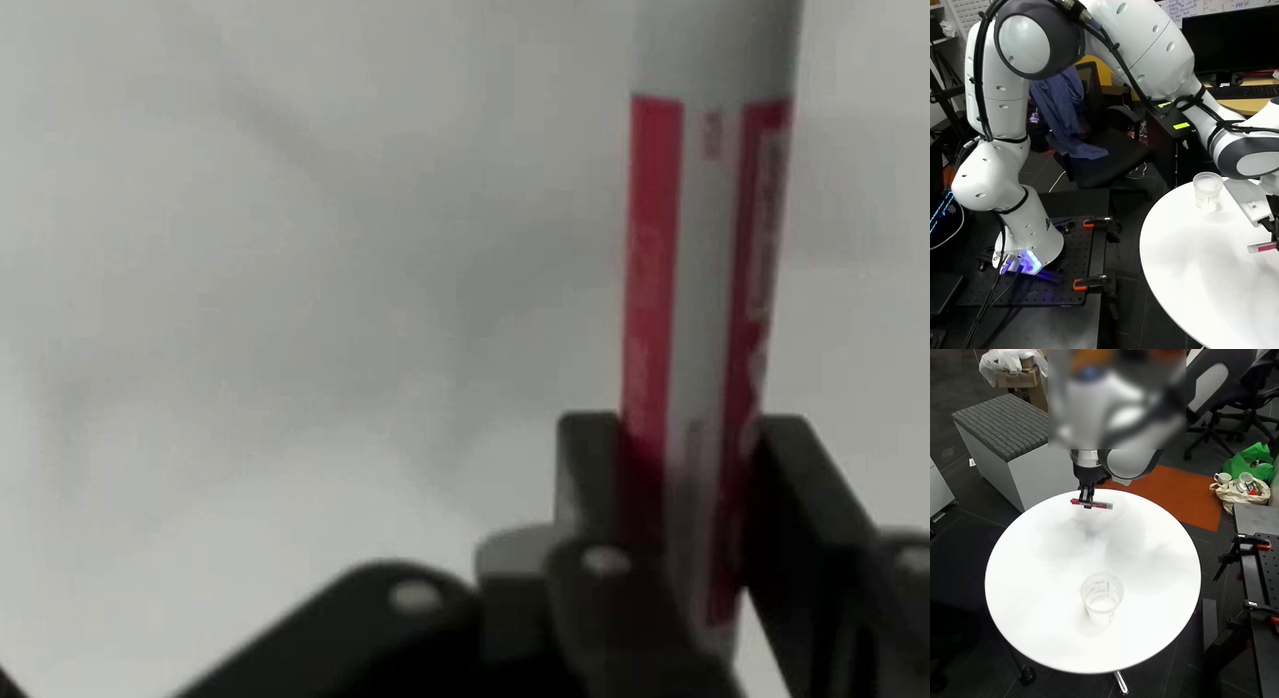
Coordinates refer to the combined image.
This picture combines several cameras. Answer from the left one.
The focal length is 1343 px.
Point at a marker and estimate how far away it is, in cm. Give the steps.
Location: (703, 226)
Edge pixels: (625, 280), (772, 290)
Apparent span = sqrt((772 - 625)**2 + (290 - 280)**2) = 147 px
Physical span ~ 1.7 cm
Depth = focal length * physical span / apparent span = 1343 * 1.7 / 147 = 15.5 cm
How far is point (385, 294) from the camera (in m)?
0.308
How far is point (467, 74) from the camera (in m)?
0.282
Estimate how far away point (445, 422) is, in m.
0.321
